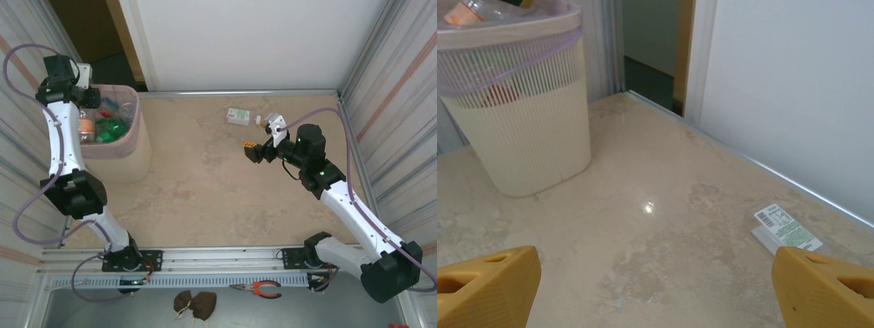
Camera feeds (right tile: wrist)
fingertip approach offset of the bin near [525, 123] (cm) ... 33
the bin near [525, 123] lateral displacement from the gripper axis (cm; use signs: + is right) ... -21
